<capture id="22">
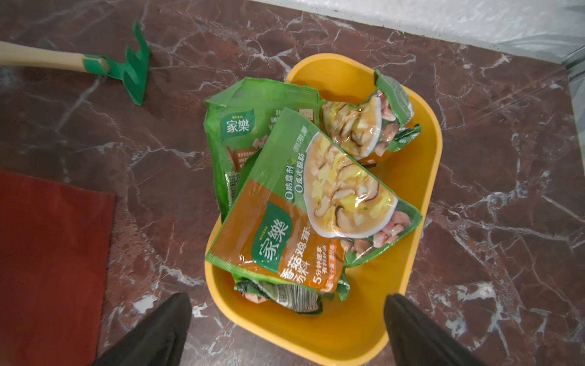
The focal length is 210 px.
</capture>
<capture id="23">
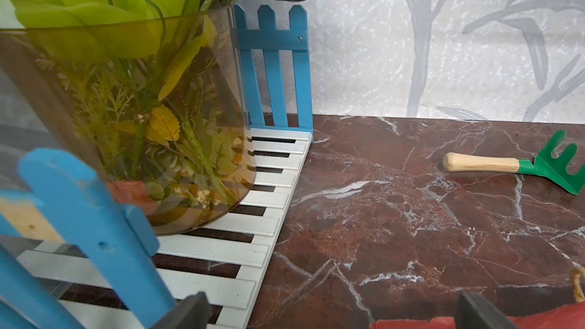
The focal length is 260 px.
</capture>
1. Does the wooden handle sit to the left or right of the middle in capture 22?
left
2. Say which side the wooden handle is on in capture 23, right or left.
right
